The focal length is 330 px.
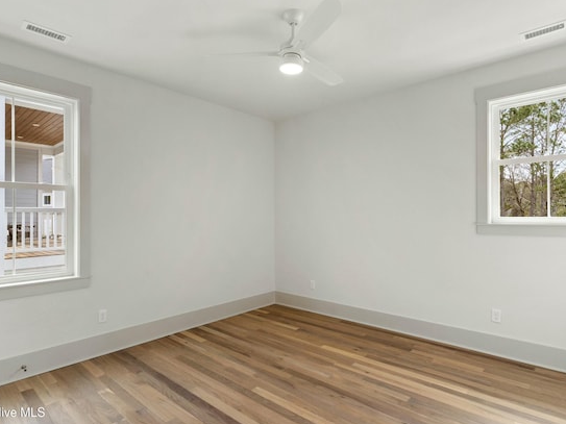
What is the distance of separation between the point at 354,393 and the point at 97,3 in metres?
3.29

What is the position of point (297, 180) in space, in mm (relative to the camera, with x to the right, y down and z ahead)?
(209, -451, 4809)

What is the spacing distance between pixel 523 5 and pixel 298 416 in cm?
315

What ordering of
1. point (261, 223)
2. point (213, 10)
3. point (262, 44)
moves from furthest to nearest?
point (261, 223)
point (262, 44)
point (213, 10)

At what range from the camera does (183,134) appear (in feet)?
12.9

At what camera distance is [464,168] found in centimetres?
333

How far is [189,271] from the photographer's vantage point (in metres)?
3.97

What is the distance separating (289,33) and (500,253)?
2.72 m

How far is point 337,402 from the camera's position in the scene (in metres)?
2.36

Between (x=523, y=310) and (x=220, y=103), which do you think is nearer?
(x=523, y=310)

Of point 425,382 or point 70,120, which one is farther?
point 70,120

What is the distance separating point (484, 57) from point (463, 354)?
2752 millimetres

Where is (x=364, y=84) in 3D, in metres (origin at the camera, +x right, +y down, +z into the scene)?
(0.90, -1.40, 3.68)

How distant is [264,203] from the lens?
497 centimetres

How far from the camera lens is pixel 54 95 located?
2.99 meters

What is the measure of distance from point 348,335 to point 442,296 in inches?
42.1

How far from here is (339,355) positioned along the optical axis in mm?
3145

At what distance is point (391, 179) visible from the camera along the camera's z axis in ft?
12.7

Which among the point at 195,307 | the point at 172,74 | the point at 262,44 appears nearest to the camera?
the point at 262,44

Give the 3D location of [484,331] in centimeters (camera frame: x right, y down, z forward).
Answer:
(193, 115, 320)

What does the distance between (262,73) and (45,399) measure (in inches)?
129

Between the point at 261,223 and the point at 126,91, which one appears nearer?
the point at 126,91

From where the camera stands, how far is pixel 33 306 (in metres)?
2.83
